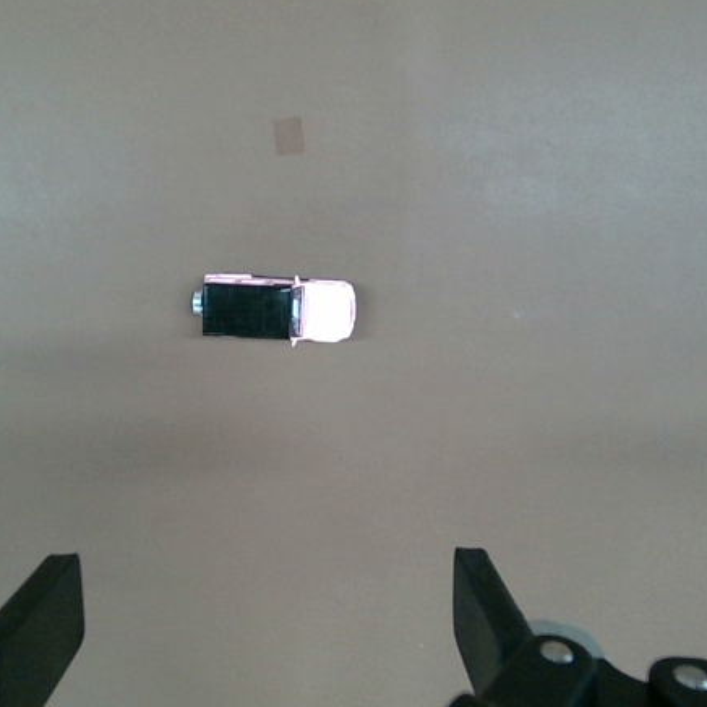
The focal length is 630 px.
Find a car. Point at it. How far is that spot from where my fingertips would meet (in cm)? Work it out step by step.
Where the fingertips would meet: pixel (272, 562), depth ≈ 16.4 cm
Car: pixel (239, 305), depth ≈ 50.3 cm
Forward = object depth − fingertip depth = 50.3 − 16.4 = 33.9 cm
Right of the fingertips ≈ -4.7 cm
Down from the fingertips ≈ -7.8 cm
Total distance = √(forward² + right² + down²) = √(33.9² + (-4.7)² + (-7.8)²) = 35.1 cm
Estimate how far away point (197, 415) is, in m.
0.555
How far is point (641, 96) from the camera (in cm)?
50.4
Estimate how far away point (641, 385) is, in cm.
53.9
